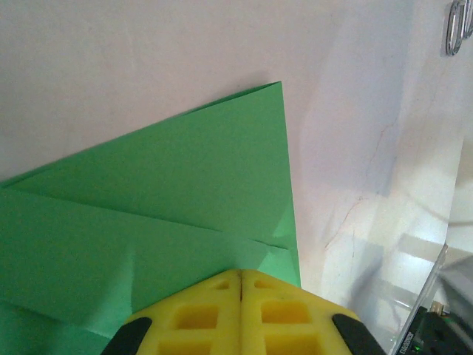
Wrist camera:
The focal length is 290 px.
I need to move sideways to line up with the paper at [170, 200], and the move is 0.7 inches to the left.
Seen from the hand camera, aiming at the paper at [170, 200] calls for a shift up.
